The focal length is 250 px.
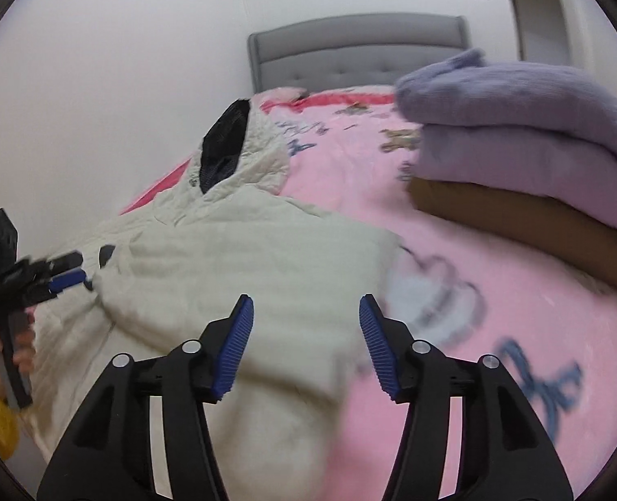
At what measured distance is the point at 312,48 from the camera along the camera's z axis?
1305mm

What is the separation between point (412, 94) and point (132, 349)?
0.453 m

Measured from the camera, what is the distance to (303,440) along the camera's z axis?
0.458ft

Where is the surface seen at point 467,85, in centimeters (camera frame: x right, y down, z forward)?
(19.6, -19.8, 20.8)

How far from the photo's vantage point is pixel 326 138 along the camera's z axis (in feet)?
2.348

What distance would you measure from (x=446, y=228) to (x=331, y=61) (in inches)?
62.10

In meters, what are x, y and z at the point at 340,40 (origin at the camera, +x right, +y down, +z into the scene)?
(0.220, -1.396, 1.226)

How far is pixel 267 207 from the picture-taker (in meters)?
0.347

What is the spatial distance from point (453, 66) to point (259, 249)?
1.369ft

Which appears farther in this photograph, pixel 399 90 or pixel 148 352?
pixel 399 90

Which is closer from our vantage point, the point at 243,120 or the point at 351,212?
the point at 351,212

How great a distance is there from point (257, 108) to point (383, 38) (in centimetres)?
136.7

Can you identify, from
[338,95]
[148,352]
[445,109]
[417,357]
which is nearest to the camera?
[417,357]

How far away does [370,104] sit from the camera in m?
1.043

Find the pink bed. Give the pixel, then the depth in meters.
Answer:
(489, 319), 0.206 meters

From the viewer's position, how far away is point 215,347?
79mm

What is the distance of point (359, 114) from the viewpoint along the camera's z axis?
3.075 feet

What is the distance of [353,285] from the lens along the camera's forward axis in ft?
0.695

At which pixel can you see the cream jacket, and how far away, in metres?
[241, 262], 0.250 metres
